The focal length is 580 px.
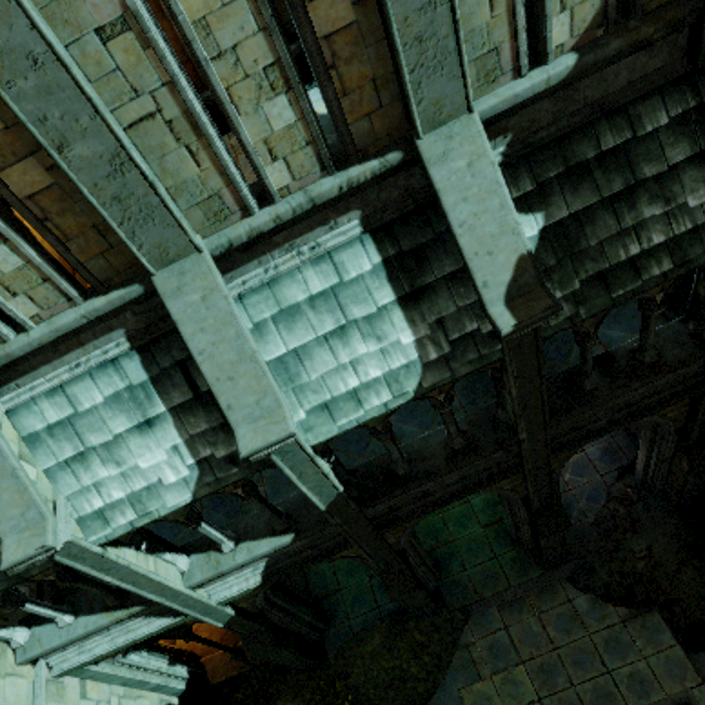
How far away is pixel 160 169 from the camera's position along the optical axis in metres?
5.93

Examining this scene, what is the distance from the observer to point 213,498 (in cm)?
1134

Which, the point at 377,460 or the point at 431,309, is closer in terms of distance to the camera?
the point at 431,309

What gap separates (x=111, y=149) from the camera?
539 cm

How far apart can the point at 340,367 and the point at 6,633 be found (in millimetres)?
7613

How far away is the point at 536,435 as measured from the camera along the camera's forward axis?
9.04m

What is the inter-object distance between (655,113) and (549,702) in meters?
11.5

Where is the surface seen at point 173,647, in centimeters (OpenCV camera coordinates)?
(-432, 716, 1339)

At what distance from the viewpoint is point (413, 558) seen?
12.2 m

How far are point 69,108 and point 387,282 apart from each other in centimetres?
370

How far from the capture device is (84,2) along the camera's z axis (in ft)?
15.8

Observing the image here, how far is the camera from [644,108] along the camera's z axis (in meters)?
6.90

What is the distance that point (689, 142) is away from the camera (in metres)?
6.97

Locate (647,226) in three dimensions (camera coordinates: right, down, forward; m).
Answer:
(3.50, -1.46, 7.12)

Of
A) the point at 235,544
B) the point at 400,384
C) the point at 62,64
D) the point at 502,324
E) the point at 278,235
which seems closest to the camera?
the point at 62,64

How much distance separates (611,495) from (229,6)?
13242 mm

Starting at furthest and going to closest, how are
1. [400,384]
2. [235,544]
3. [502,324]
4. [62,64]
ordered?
[235,544] > [400,384] > [502,324] > [62,64]

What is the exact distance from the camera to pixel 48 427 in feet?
23.9

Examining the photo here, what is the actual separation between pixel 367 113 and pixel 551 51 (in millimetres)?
2004

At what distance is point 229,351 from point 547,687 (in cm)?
1091

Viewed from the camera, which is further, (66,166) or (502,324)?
(502,324)

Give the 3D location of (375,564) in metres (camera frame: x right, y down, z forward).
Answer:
(0.43, 4.06, 10.77)

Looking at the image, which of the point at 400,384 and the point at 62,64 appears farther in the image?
the point at 400,384
